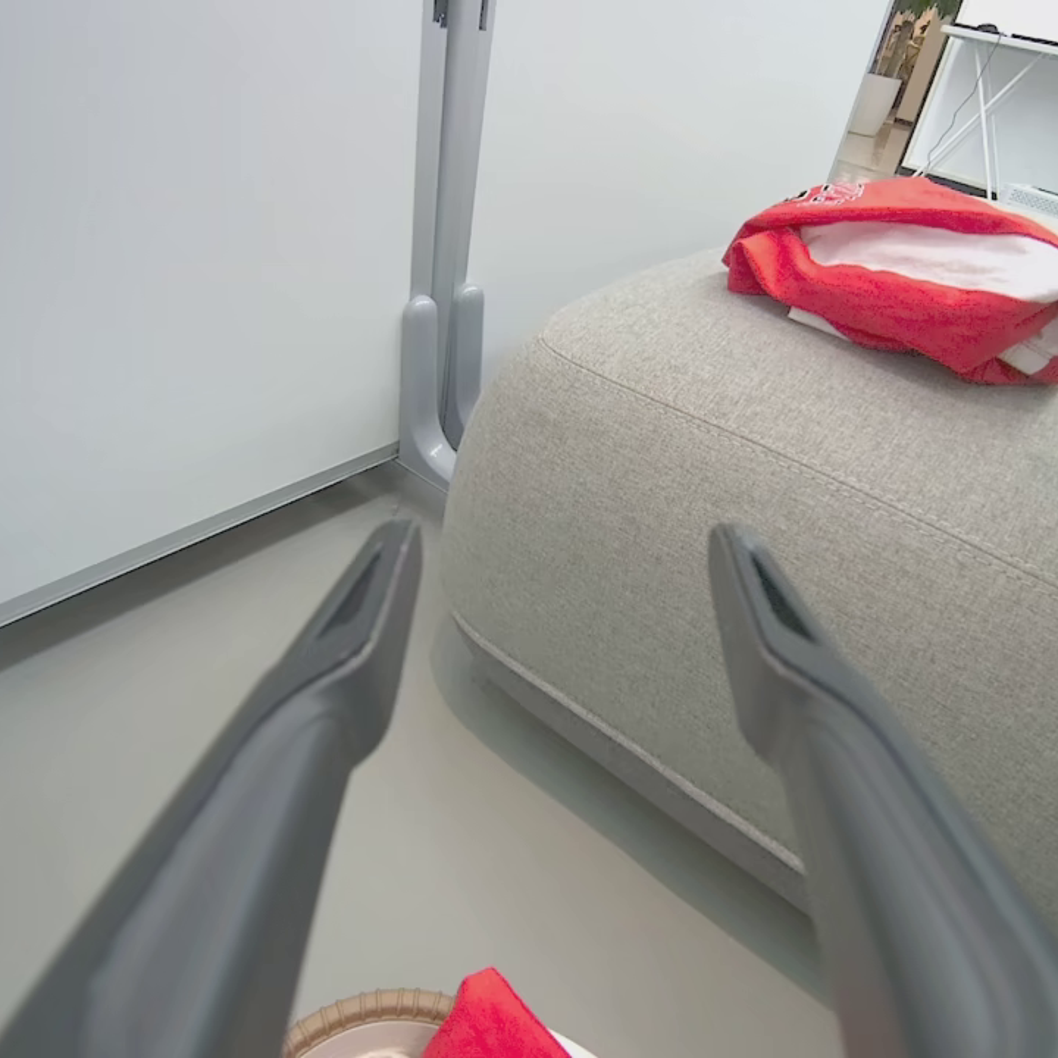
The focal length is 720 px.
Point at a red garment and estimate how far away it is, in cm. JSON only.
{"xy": [938, 276], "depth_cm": 37.6}
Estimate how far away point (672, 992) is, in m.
0.451
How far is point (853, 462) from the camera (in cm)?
35.5
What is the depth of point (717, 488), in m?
0.372
